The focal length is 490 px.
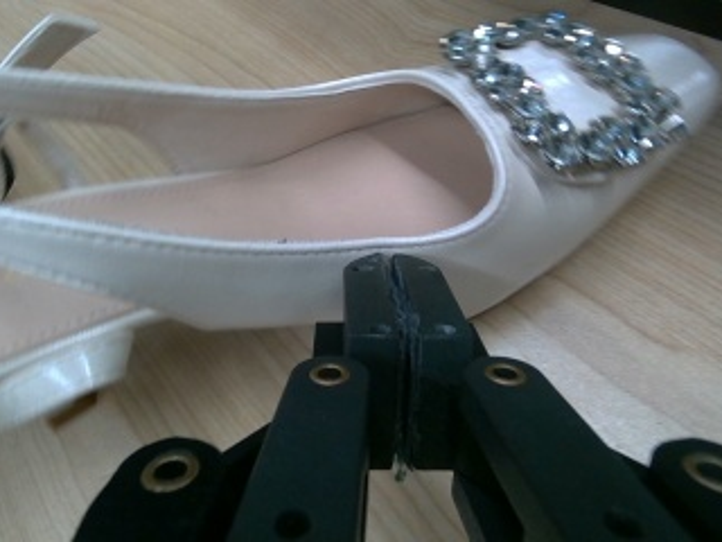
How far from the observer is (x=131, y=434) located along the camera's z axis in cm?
14.5

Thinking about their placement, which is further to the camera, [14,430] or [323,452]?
[14,430]

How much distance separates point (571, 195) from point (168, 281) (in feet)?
0.32

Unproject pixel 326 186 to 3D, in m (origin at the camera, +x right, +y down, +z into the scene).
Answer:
(-0.012, -0.029, 0.170)

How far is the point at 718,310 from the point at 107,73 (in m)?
0.27

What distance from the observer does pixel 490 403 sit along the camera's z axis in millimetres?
66

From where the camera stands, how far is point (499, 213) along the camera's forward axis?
0.344 feet

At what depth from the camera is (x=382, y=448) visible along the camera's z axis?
0.08 metres

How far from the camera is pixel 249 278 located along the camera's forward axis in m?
0.10

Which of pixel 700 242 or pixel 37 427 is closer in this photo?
pixel 700 242

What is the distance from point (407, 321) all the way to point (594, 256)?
3.20 inches

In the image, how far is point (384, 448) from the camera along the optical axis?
7.8 cm

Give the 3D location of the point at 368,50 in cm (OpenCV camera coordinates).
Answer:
(0.3, -9.0, 20.0)

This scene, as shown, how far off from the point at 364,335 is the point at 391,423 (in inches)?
0.58

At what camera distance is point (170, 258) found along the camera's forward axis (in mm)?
91

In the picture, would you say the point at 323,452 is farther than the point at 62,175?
No

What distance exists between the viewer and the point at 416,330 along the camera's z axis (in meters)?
0.08

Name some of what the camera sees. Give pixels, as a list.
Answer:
- crystal buckle (562, 100)
